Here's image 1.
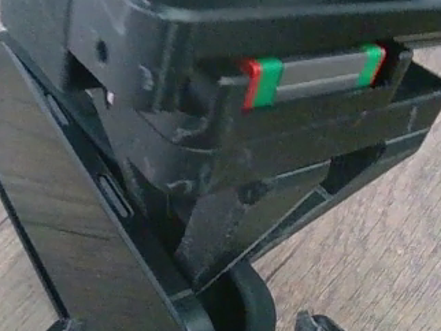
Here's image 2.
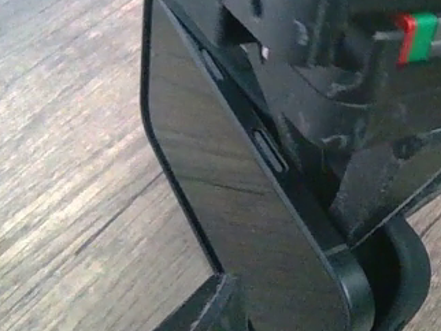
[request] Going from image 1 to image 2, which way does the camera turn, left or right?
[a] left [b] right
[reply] a
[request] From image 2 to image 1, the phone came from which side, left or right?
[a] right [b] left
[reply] a
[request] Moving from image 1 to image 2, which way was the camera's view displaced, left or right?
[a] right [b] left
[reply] b
